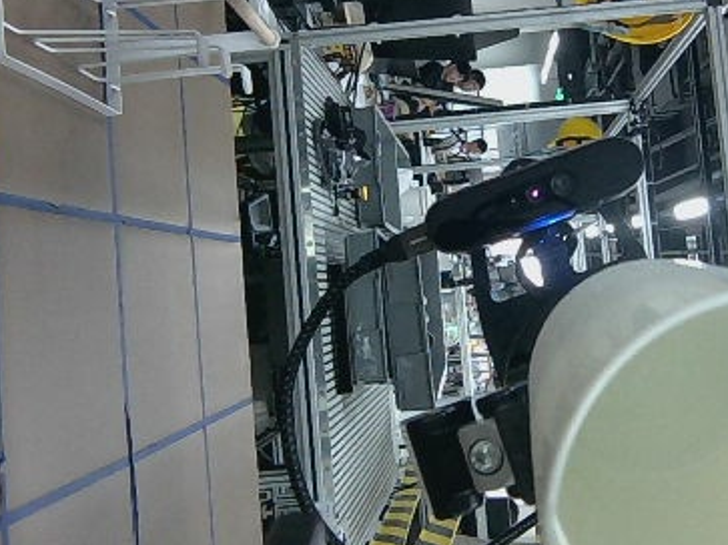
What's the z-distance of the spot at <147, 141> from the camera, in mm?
About 1079 mm
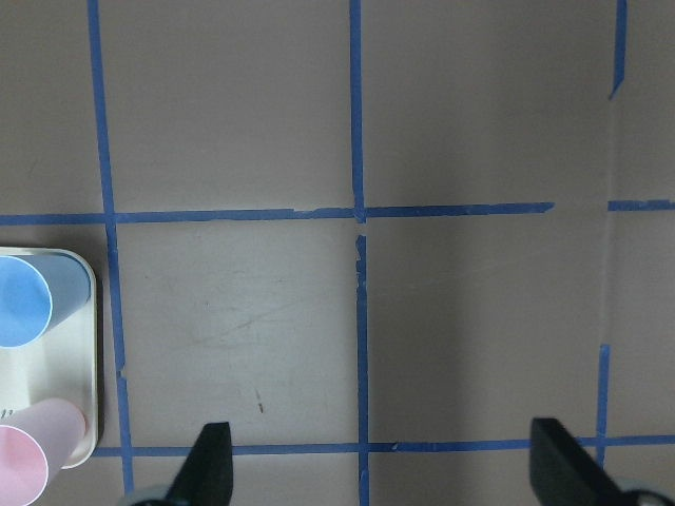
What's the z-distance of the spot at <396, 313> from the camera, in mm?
About 480 mm
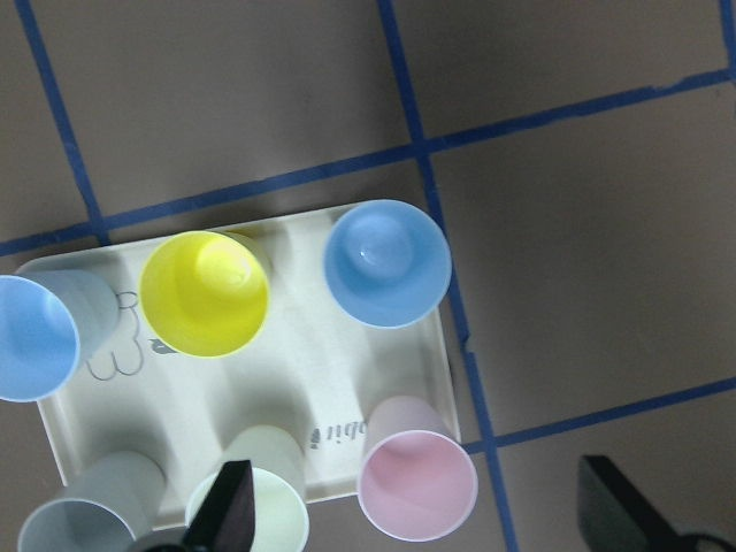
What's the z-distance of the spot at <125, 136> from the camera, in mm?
About 345 mm
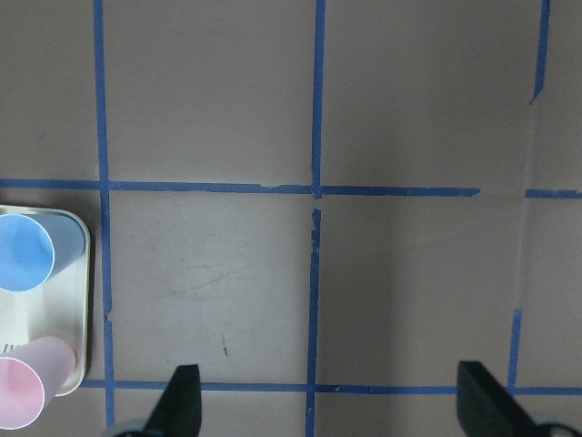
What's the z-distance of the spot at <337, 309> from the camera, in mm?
About 498 mm
